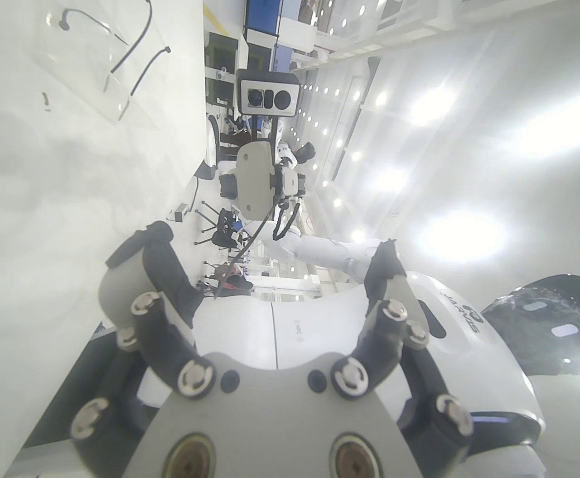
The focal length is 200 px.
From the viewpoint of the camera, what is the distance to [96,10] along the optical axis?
182 mm

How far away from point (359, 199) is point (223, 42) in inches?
163.60

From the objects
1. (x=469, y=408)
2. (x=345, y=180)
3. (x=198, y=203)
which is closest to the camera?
(x=469, y=408)

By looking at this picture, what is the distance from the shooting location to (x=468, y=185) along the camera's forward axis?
11.854ft

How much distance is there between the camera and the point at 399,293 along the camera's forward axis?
9.1cm

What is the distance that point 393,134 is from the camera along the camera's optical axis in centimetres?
440.0

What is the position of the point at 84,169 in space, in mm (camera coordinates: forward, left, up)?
(188, 180, 63)

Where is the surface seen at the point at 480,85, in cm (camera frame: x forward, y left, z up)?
(350.4, -348.7, 263.8)

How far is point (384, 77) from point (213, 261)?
5562 mm

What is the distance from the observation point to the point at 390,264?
10.2 centimetres

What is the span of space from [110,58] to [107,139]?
0.08 m

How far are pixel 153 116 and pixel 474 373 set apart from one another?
23.46 inches

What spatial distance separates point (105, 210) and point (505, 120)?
5.24m

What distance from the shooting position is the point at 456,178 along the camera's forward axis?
12.321 feet

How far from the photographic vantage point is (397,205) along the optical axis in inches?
178.40

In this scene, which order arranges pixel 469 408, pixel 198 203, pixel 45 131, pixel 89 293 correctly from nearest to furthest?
pixel 45 131, pixel 89 293, pixel 469 408, pixel 198 203

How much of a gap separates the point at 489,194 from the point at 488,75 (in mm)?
2010

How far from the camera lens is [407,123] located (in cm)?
415.7

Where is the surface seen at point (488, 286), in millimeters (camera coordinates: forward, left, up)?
(3423, -3544, -836)

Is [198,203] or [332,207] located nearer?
[198,203]

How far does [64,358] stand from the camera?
0.615 feet

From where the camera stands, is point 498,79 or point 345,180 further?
point 345,180
